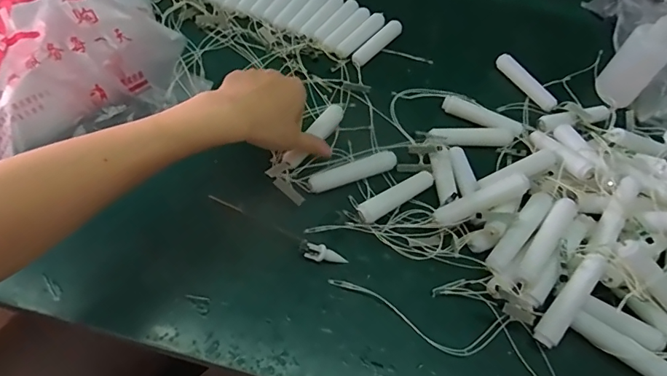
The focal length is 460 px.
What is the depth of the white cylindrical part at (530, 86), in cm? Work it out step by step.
Edge pixels: (498, 56), (554, 108)
Real size ≈ 9.0 cm
Size in pixels = √((554 - 498)² + (108 - 56)²) = 76 px
Distance from the camera = focal length × real size / size in pixels = 460 × 9.0 / 76 = 54.5 cm
